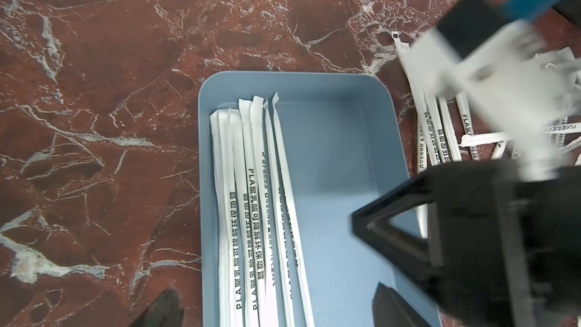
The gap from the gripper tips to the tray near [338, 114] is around 218 mm.
